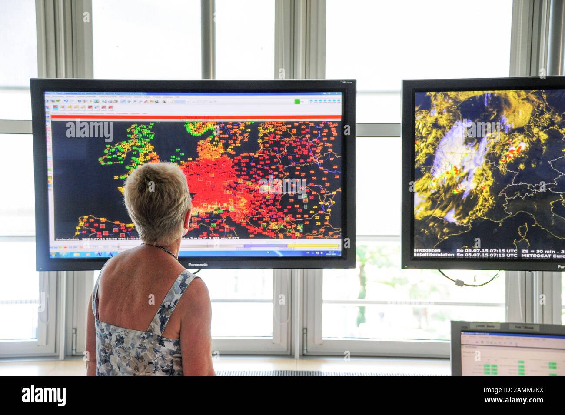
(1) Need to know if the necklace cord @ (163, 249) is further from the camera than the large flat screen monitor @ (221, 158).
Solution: No
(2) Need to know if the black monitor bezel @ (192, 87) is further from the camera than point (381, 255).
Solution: No
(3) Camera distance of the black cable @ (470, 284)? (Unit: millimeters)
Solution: About 1934mm.
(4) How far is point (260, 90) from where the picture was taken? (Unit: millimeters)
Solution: Somewhere near 1803mm.
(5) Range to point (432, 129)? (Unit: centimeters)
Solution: Its depth is about 179.9cm.
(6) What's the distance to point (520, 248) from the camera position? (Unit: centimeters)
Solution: It's roughly 177.6cm from the lens.
